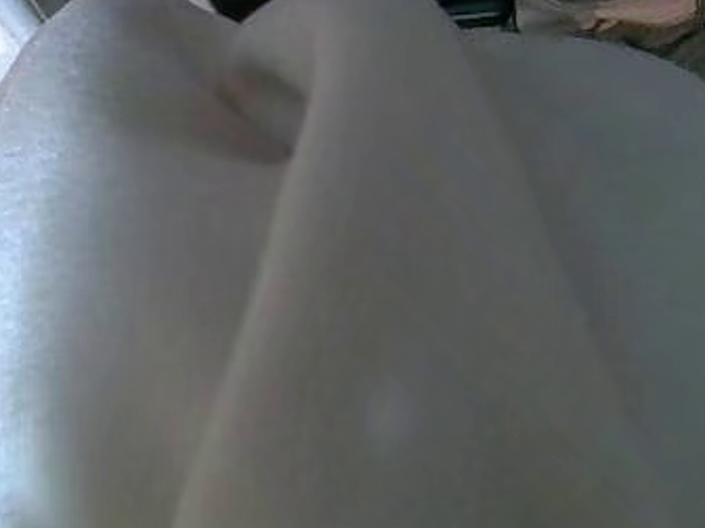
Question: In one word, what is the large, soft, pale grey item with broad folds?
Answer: Cloth

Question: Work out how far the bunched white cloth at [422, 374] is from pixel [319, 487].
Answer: About 0.013 m.

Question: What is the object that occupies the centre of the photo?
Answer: A pale, folded cloth

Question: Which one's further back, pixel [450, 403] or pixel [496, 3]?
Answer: Pixel [496, 3].

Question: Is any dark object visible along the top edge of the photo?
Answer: Yes, dark objects are visible along the top edge.

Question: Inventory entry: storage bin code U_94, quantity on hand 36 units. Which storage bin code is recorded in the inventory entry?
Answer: U_94

